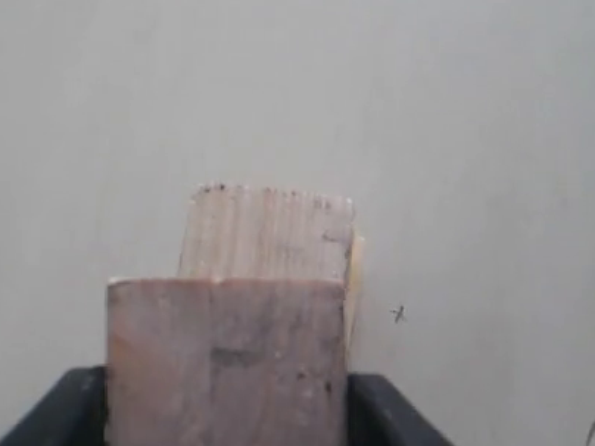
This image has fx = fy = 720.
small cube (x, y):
<224, 398>
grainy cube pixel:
<267, 234>
